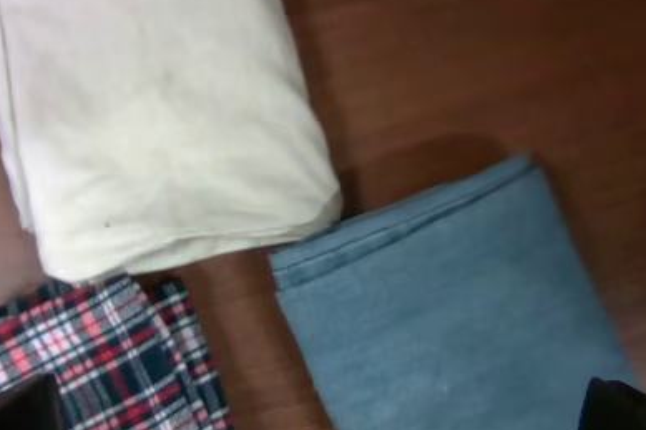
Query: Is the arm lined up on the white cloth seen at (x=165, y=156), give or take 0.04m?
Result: No.
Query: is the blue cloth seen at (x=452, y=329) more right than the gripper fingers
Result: Yes.
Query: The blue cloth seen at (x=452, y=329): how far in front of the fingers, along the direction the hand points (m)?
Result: The blue cloth seen at (x=452, y=329): 0.175m.
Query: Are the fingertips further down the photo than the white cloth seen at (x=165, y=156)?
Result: Yes.
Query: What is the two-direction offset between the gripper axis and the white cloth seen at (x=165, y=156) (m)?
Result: It's 0.097m to the left and 0.029m down in the gripper's frame.
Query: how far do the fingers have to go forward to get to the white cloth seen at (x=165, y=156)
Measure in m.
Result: About 0.214m, forward only.
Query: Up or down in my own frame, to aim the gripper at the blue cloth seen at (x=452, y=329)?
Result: In the tool frame, the vertical direction toward the blue cloth seen at (x=452, y=329) is down.
